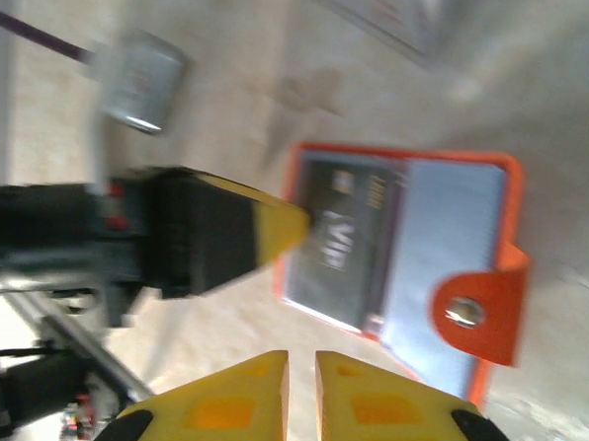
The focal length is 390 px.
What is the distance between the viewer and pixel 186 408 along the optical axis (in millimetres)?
65

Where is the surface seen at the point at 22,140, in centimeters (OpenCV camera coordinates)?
(-36.8, -10.8, 52.7)

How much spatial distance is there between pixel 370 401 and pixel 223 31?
27.4 cm

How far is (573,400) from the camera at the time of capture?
0.519 feet

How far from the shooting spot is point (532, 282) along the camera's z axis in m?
0.166

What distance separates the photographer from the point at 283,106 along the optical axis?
0.810 ft

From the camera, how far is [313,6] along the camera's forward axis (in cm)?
22.9

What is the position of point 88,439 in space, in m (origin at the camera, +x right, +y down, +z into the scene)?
(-0.225, 0.240, 0.423)

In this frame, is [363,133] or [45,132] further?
[45,132]

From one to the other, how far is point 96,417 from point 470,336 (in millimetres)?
413

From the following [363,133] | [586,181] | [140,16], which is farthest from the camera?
[140,16]

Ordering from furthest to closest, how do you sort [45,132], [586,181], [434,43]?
[45,132], [434,43], [586,181]

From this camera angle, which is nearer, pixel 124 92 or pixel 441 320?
pixel 441 320

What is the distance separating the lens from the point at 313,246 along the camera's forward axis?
0.733 feet

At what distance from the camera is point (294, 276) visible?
23.3cm

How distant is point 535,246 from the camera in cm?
16.5

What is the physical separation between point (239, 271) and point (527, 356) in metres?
0.139

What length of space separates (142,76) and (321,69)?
10.2 cm

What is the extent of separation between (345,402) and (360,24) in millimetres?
201

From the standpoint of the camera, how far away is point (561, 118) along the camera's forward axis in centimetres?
15.7

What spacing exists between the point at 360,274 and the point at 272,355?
12.6cm

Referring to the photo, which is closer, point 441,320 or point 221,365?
point 441,320

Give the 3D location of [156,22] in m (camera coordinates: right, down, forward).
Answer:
(-0.116, -0.167, 0.327)
